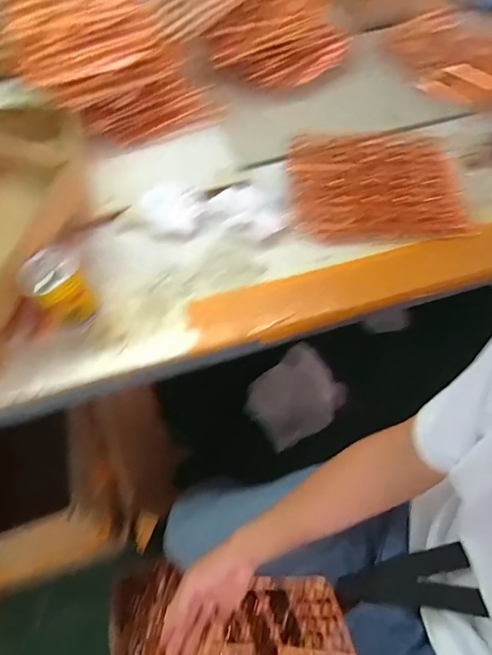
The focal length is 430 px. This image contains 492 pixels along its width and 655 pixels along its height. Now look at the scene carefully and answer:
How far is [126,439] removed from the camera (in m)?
1.155

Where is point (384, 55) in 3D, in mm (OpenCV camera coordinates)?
(235, -462, 733)

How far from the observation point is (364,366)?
1.044m

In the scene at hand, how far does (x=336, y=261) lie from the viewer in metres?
0.601

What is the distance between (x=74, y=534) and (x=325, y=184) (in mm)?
696

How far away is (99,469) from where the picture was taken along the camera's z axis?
29.81 inches

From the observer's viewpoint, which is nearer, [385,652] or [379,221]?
[385,652]

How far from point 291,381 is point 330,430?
16.6 cm

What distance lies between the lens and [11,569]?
0.734 metres

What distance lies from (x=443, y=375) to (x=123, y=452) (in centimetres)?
84.9

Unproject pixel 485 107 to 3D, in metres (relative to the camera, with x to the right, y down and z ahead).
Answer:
(0.401, -0.367, 0.717)

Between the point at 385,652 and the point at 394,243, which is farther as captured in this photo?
the point at 394,243

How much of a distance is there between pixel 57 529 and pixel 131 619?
237mm

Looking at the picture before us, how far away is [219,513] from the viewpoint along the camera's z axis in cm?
57.8

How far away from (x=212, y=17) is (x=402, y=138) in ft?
1.140

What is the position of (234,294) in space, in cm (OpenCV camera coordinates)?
(-1.5, -4.2, 54.3)

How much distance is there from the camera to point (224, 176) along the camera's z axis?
670 millimetres

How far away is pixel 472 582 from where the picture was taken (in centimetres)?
41.4

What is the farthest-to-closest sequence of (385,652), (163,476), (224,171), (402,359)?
1. (163,476)
2. (402,359)
3. (224,171)
4. (385,652)

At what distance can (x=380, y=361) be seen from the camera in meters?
1.030

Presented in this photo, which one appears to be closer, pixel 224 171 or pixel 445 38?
pixel 224 171

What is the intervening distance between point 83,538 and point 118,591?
160 mm

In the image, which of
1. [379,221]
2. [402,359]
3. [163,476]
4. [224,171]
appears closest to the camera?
[379,221]
